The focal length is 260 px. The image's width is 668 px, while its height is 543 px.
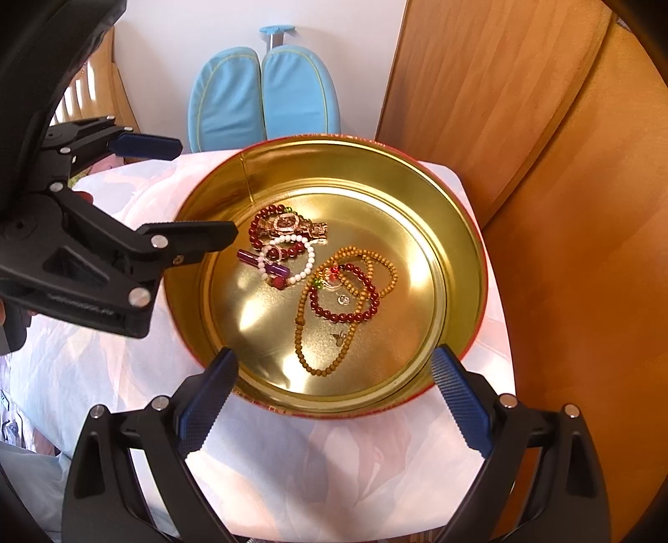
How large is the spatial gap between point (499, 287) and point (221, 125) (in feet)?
2.452

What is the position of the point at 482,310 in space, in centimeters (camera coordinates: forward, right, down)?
(16.7, 10.8, 2.4)

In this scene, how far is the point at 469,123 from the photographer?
34.7 cm

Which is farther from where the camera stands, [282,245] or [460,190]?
[460,190]

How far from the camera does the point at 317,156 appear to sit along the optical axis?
0.879ft

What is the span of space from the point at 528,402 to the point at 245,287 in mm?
395

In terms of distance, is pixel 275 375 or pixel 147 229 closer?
pixel 147 229

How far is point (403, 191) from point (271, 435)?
28.7 centimetres

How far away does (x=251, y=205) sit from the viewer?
28.4cm

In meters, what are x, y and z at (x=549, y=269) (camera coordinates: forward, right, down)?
(0.244, 0.272, -0.012)

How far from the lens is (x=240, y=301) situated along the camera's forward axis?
238mm

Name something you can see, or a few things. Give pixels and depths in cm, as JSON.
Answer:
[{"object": "watch", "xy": [288, 222], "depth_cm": 26.7}, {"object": "tin", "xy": [472, 234], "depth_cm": 21.2}]

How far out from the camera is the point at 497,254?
0.353 meters

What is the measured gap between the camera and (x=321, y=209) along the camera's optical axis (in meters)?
0.295

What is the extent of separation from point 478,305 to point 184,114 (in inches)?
46.50

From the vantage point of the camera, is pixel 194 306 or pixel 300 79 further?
pixel 300 79

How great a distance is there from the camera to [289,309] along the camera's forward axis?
0.240 meters

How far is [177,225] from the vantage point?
94mm
